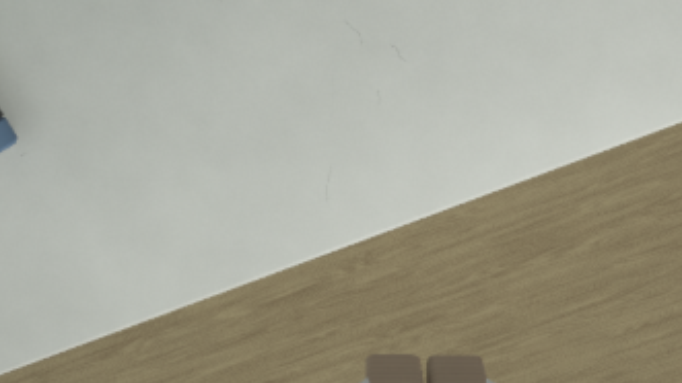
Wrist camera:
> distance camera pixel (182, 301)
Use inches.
About 9.1 inches from the camera.
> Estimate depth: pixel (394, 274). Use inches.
Somewhere near 44.5 inches.
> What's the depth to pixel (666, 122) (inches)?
Roughly 8.0 inches from the viewpoint.
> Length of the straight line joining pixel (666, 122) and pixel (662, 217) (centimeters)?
It comes to 96.3 centimeters.
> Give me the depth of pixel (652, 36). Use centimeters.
About 19.4 centimeters.
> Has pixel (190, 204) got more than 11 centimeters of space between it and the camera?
Yes.
